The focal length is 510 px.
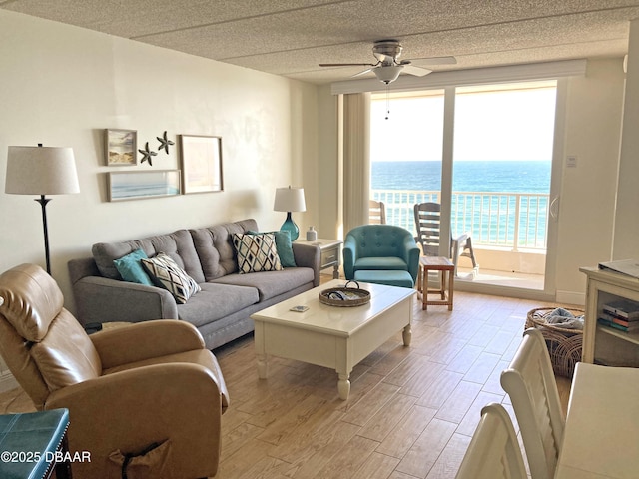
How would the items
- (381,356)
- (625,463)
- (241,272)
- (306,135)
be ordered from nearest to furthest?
(625,463), (381,356), (241,272), (306,135)

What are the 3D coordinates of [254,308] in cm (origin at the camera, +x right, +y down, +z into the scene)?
(-52, 55, 401)

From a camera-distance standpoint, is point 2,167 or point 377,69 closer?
point 2,167

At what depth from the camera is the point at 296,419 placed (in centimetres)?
284

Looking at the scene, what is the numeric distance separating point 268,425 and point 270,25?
2572 millimetres

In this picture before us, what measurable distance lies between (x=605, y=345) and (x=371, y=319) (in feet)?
4.80

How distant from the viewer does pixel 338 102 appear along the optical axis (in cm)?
610

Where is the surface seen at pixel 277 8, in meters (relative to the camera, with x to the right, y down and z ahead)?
(-0.26, -1.40, 3.07)

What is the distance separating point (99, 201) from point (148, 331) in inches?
59.7

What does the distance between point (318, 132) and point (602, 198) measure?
3.21 metres

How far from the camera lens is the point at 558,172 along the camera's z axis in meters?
5.04

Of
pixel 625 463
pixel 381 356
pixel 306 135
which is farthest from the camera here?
pixel 306 135

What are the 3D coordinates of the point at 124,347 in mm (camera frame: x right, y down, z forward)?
(-1013, 562, 2627)

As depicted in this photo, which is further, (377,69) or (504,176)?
(504,176)

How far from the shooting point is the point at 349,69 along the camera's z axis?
16.9ft

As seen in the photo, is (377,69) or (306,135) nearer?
(377,69)

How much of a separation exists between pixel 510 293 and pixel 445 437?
3123 millimetres

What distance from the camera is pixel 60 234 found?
349 cm

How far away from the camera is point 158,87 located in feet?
13.6

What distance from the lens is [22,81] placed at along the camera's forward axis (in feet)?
10.5

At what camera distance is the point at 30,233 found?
3.30m

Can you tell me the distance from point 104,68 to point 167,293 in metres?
1.77

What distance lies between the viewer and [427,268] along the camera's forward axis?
191 inches
